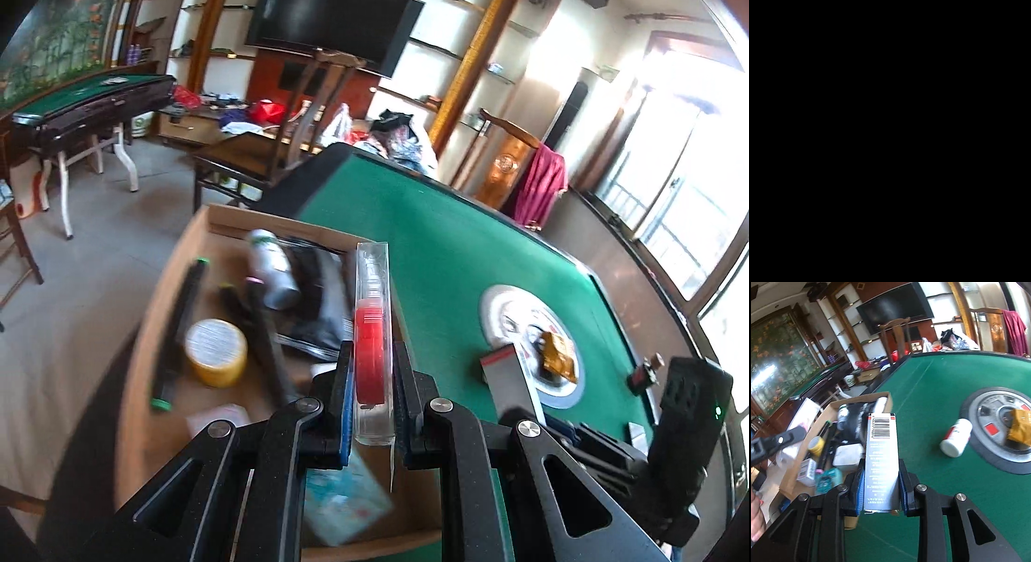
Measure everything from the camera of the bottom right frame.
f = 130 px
### i need the depth for the green tabletop @ column 926, row 402
Roughly is fine. Spell it out.
twelve inches

### Is the surface at column 855, row 401 or is the surface at column 883, row 501 the farther one from the camera?
the surface at column 855, row 401

### Find the real distance, not the image one, between the green tabletop @ column 926, row 402 and the surface at column 879, row 405. Roughly is fine. Spell it out.
four inches

### depth from camera for the surface at column 889, row 460
Roughly is fine. Spell it out.
four inches

